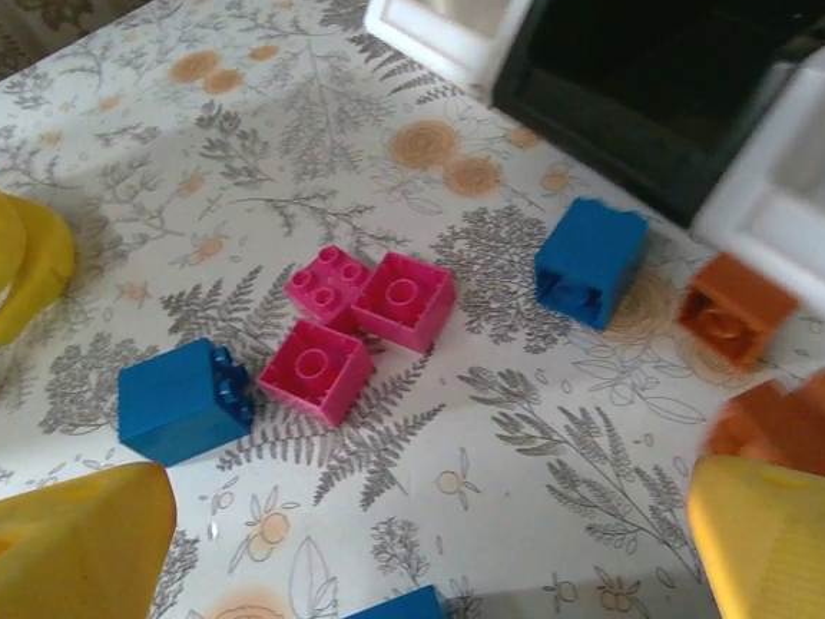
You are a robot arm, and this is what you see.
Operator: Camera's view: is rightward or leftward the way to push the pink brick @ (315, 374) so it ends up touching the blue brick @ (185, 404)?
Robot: leftward
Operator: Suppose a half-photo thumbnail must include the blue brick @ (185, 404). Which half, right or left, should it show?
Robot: left
